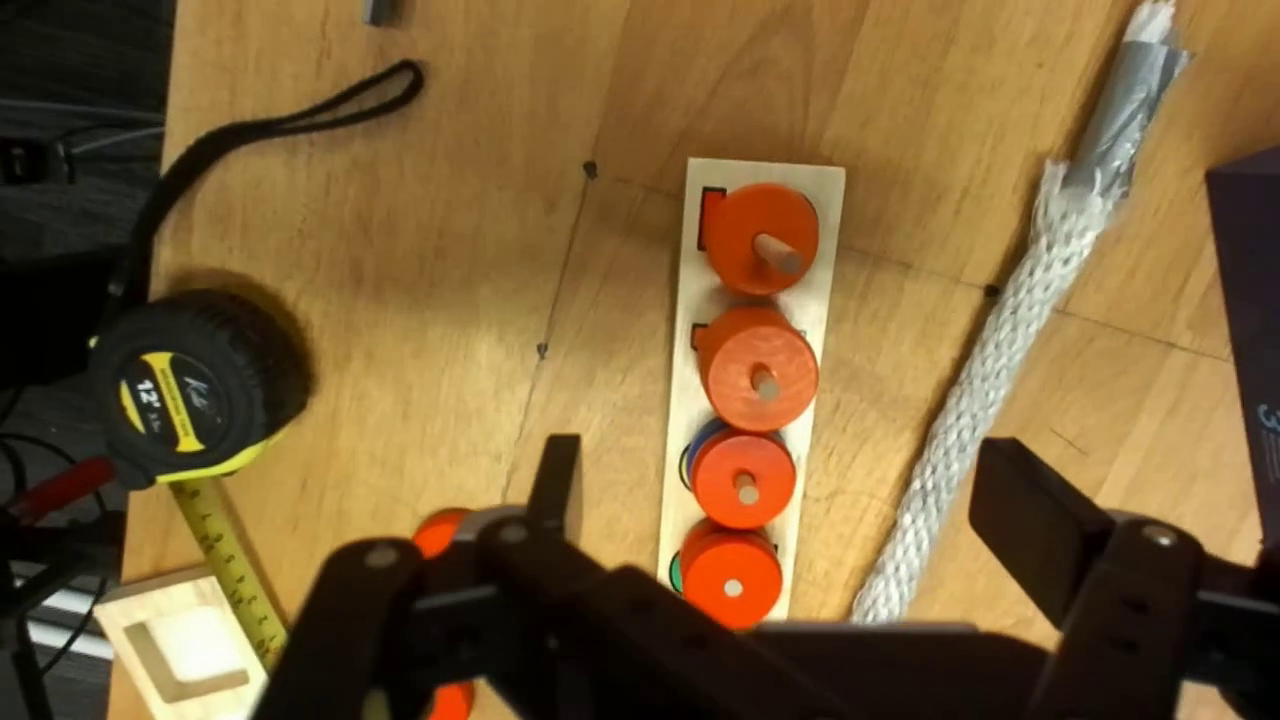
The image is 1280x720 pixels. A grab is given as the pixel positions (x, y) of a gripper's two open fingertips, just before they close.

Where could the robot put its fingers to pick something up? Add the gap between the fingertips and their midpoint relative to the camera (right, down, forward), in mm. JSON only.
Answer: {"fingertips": [[171, 255], [270, 477]], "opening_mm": 87, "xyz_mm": [-152, 3, 266]}

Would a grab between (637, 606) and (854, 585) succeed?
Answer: No

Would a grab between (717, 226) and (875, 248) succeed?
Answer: No

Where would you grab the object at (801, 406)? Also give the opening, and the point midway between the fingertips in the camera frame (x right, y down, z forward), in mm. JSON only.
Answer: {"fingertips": [[636, 417], [857, 409]], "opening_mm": 78, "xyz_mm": [36, 18, 259]}

